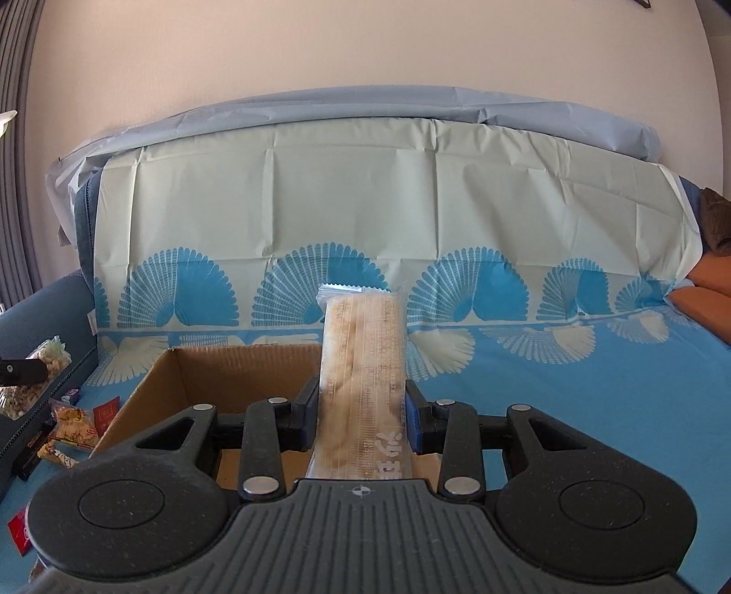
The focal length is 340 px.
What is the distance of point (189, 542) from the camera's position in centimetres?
3.9

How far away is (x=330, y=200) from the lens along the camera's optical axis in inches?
24.47

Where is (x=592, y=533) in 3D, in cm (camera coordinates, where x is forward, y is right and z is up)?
(3.7, 3.8, -3.7)

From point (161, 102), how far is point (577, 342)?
3.673 ft

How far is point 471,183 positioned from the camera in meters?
0.637

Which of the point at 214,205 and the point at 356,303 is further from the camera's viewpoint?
the point at 214,205

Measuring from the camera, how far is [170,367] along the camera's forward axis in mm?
360

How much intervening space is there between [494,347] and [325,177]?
449 mm

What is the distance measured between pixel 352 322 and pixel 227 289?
0.532 meters

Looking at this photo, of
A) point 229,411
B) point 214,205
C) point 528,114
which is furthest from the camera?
point 528,114

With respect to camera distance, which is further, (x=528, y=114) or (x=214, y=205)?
(x=528, y=114)

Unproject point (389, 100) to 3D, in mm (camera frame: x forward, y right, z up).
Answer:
(632, 58, 438)

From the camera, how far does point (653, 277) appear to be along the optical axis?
0.719 meters

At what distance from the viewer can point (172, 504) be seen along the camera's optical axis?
4.6 cm

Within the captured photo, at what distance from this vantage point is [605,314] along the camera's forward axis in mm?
695

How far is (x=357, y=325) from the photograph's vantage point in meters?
0.145

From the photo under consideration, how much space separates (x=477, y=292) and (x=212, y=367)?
51.3cm
